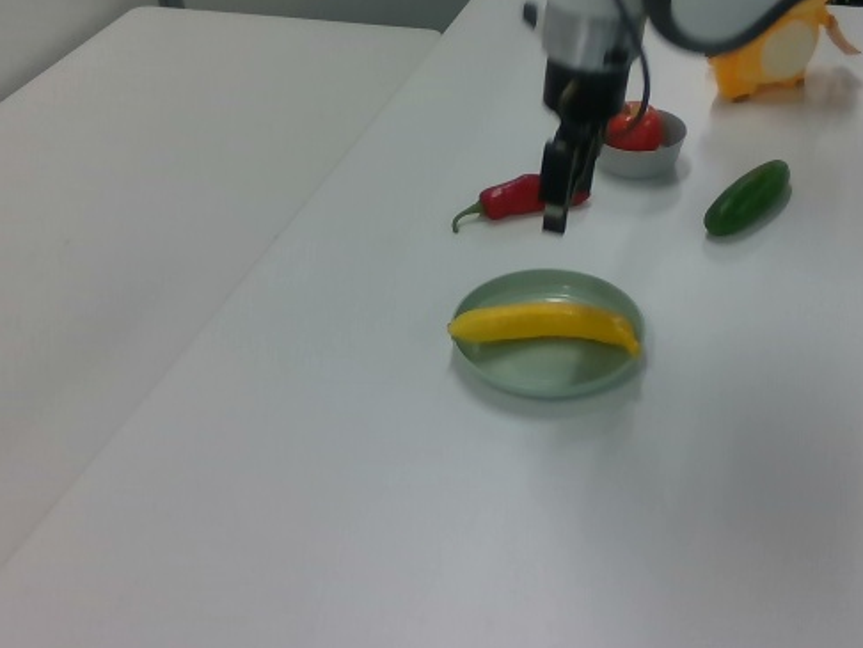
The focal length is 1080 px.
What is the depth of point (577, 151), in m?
0.98
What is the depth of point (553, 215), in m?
1.01
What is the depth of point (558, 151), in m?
0.96
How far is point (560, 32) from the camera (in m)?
0.93
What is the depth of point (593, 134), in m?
1.02
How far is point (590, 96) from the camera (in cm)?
95.2
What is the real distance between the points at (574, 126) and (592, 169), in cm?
11.6
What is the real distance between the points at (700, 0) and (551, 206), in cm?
25.1
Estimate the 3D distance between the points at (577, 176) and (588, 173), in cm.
9.3
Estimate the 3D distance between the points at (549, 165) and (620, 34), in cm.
12.9
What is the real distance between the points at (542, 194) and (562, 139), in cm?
5.3
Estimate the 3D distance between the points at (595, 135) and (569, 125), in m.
0.06
